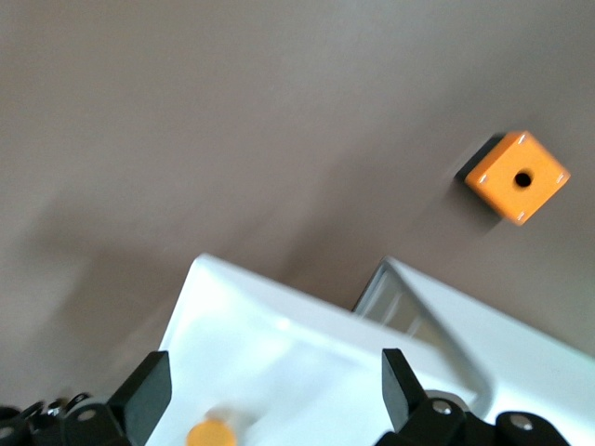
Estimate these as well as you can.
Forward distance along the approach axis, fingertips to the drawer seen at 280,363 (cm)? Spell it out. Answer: nine centimetres
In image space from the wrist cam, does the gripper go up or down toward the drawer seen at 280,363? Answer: down
